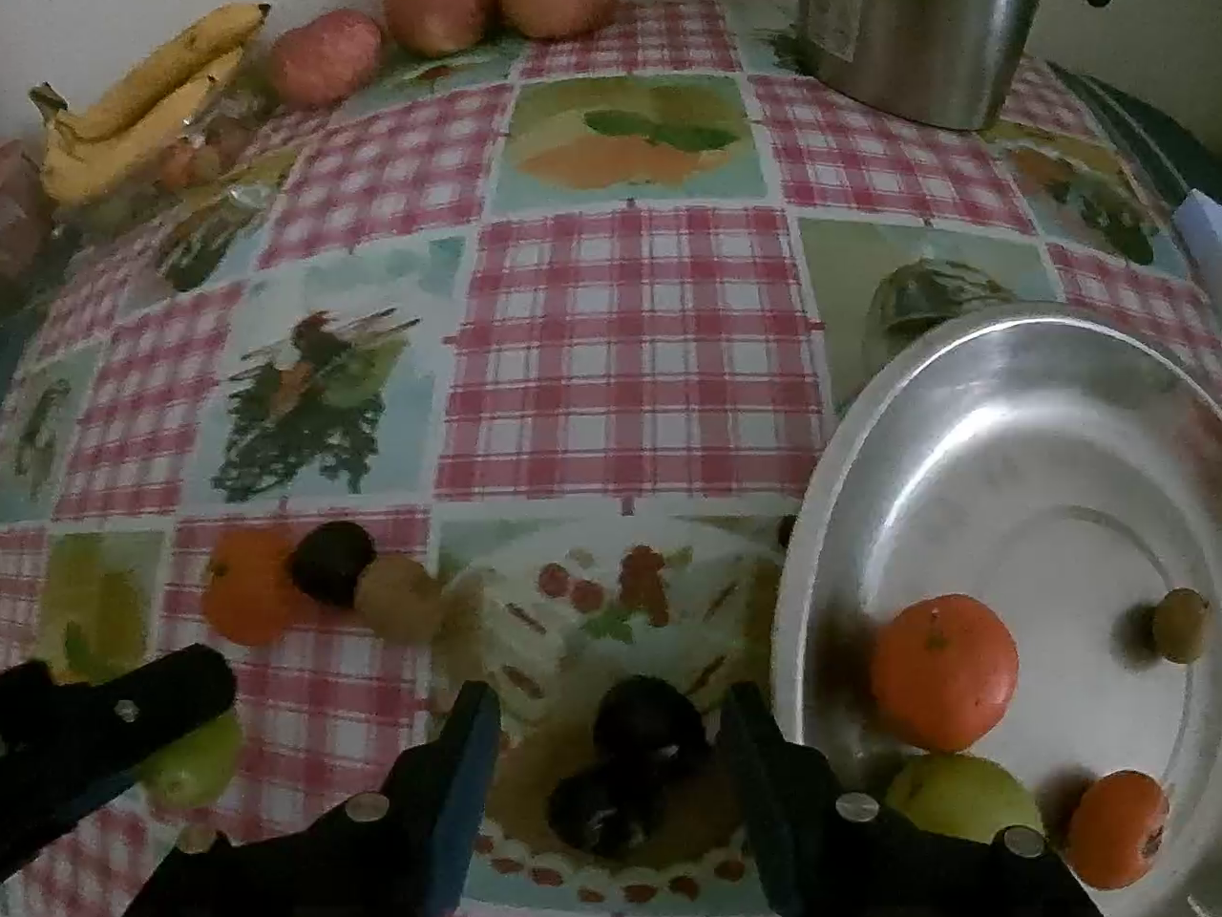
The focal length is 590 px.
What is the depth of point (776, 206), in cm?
19.6
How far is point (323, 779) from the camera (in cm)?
15.8
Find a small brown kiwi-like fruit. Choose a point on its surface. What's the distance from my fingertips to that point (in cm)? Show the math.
Where the fingertips would meet: at (609, 707), depth ≈ 12.9 cm
Small brown kiwi-like fruit: at (397, 599), depth ≈ 15.2 cm
Forward = object depth - fingertip depth = 15.2 - 12.9 = 2.3 cm
Right of the fingertips ≈ -5.7 cm
Down from the fingertips ≈ -2.2 cm
Distance = √(forward² + right² + down²) = √(2.3² + (-5.7)² + (-2.2)²) = 6.5 cm
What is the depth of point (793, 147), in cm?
20.5
